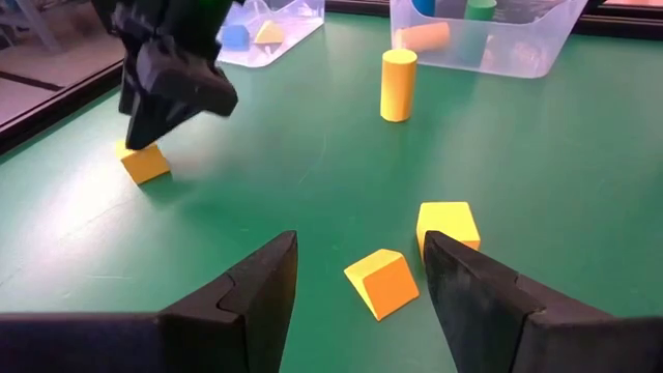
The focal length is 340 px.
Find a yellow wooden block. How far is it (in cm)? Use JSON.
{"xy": [378, 275], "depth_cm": 19.2}
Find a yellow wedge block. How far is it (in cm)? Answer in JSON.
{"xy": [445, 217], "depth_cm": 20.4}
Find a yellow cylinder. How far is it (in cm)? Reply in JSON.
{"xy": [399, 58], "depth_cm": 29.2}
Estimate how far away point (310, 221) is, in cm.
25.1
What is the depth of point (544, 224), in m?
0.234
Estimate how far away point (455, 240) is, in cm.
9.8
